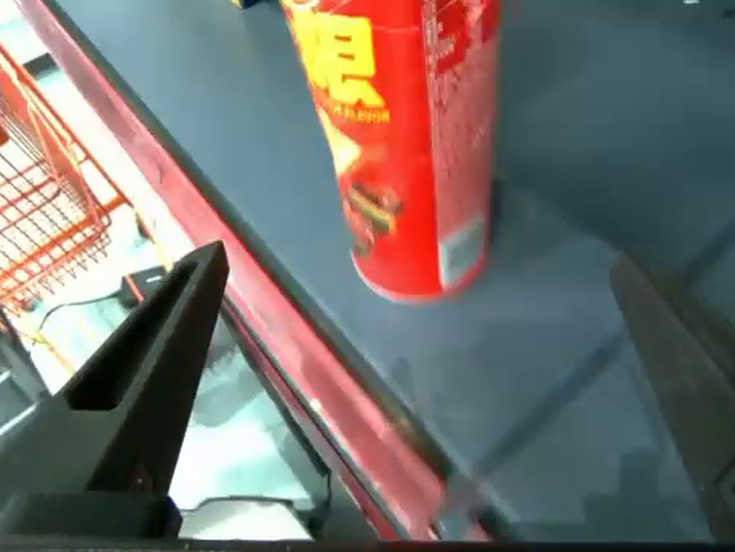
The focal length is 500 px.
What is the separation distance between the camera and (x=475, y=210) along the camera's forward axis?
8.14 inches

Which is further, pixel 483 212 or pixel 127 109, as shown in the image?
pixel 127 109

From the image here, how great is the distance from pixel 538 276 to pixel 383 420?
0.331 ft

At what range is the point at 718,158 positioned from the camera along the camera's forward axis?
0.264 m

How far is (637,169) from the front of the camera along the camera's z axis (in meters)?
0.269

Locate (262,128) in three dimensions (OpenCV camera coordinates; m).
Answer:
(-0.072, -0.101, 0.345)

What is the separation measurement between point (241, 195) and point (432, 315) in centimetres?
14.7

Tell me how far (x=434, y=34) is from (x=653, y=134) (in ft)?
0.667

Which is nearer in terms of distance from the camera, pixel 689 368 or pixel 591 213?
pixel 689 368

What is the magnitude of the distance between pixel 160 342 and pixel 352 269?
176 millimetres

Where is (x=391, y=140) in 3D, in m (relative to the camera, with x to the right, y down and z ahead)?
(0.008, -0.046, 0.170)

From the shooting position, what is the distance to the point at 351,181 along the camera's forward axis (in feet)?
0.642

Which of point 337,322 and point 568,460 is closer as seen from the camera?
point 568,460

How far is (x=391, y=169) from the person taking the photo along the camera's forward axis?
180mm

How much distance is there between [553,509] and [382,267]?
0.119 metres

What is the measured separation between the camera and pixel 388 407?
0.215 m

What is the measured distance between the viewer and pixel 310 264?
0.876ft

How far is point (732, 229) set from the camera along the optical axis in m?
0.237

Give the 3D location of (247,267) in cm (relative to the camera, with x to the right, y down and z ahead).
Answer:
(-6.5, -0.4, 27.6)

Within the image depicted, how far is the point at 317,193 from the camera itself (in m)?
0.300

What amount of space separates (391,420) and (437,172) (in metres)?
0.105

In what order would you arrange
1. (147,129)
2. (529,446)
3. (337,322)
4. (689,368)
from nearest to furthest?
(689,368) → (529,446) → (337,322) → (147,129)

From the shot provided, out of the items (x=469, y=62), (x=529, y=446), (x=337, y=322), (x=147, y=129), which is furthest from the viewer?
(x=147, y=129)
